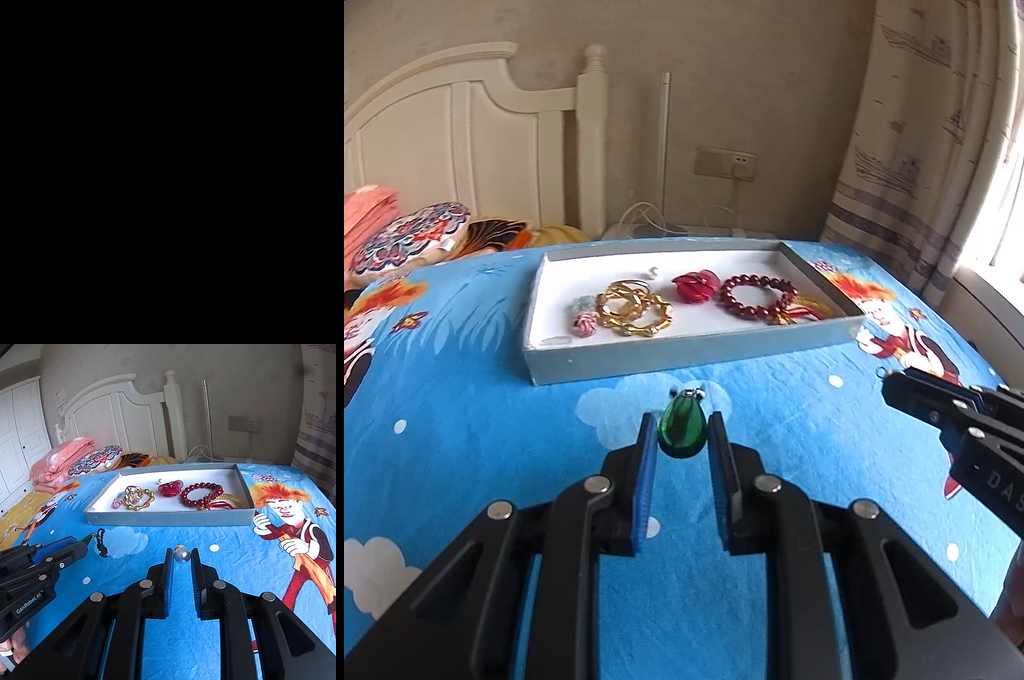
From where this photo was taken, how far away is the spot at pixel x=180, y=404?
76.3 centimeters
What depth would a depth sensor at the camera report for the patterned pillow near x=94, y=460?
77.4 centimeters
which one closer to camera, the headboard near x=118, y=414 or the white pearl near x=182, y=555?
the white pearl
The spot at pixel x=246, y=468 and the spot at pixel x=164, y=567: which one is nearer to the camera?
the spot at pixel x=164, y=567
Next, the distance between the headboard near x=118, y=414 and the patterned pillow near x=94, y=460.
44.7 centimeters
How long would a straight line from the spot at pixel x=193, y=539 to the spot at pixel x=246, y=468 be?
27.6 centimeters
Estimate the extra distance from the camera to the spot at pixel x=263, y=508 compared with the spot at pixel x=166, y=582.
16.0 centimeters
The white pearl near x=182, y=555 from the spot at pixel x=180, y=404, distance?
91.4 centimeters
